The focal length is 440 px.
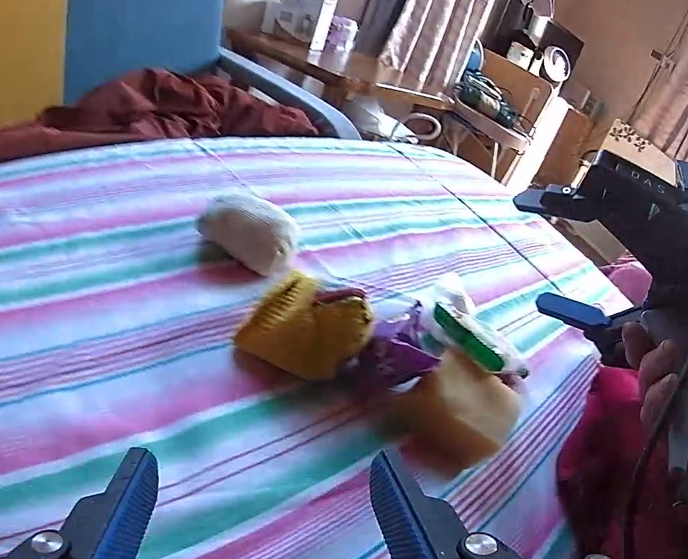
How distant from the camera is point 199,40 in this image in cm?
88.8

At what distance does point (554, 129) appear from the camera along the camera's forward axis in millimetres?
2107

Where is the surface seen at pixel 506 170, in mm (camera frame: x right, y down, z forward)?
(832, -560, 2072)

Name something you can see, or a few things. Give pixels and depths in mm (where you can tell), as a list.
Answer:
- purple wrapper (392, 359): 261 mm
- striped bed sheet (37, 297): 232 mm
- wooden desk (337, 61)
- rolled white sock (249, 233): 315 mm
- pale yellow sponge (458, 412): 243 mm
- yellow patterned sock (301, 333): 254 mm

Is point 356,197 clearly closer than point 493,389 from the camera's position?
No

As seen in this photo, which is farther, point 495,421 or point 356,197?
point 356,197

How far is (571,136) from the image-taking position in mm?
2454

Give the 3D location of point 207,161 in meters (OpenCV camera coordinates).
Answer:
(-0.143, -0.132, 0.451)

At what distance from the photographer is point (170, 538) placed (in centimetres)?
15.7

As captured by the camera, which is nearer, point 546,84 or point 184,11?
point 184,11

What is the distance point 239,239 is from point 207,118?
1.456 ft

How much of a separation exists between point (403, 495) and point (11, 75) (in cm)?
96.3

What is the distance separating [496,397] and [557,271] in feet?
1.31

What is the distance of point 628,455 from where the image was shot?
0.25 metres

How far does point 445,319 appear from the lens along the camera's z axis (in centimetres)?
28.3

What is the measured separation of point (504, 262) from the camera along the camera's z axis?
1.728 feet

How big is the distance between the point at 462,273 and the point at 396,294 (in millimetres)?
113

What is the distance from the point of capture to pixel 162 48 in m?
0.84
